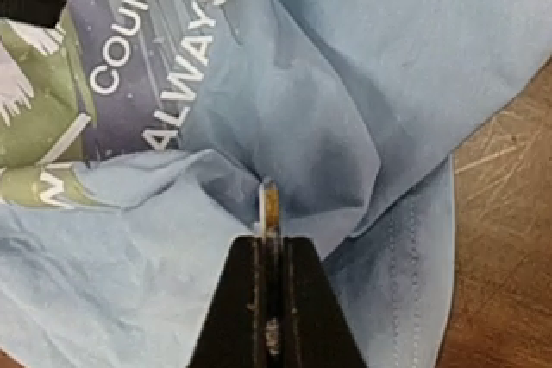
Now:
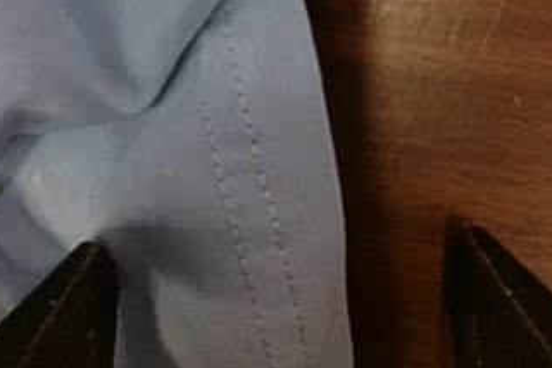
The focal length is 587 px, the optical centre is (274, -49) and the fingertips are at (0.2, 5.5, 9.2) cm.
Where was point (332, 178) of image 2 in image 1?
[450, 284]
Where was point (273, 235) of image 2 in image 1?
[414, 310]
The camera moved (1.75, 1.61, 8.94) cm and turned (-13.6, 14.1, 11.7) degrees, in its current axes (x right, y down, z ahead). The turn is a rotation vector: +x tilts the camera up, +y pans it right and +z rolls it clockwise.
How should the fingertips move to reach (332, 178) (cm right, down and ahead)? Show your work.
Same point in image 1: (450, 284)
Lens distortion: too large to triangulate
Estimated depth ≈ 9.0 cm
Right of the camera ≈ 0.9 cm
Down from the camera ≈ 3.7 cm
Offset = (right, down, depth) - fingertips = (0.9, 3.7, 9.0) - (0.2, 5.5, 9.2) = (0.7, -1.8, -0.2) cm
Between the fingers? maybe
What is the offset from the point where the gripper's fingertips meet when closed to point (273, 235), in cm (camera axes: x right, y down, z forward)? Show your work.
Same point in image 1: (414, 310)
Lens distortion: too large to triangulate
Estimated depth ≈ 8.8 cm
Right of the camera ≈ 0.0 cm
Down from the camera ≈ 4.6 cm
Offset = (right, down, depth) - fingertips = (0.0, 4.6, 8.8) - (0.2, 5.5, 9.2) = (-0.2, -0.9, -0.4) cm
Between the fingers? yes
